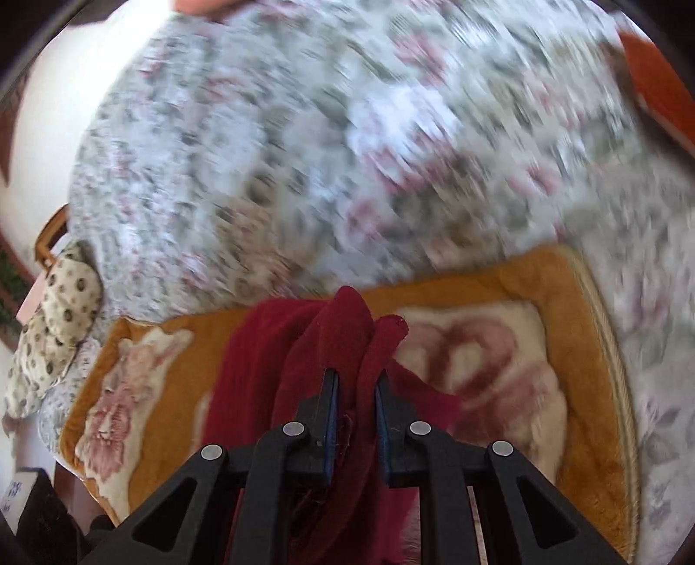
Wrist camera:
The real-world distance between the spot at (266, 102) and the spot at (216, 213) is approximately 0.175 metres.
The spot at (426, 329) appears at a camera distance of 0.259 metres.
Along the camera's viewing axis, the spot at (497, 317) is 0.228 metres out.
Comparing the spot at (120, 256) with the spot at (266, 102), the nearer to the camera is the spot at (266, 102).
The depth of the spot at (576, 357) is 0.154 metres.
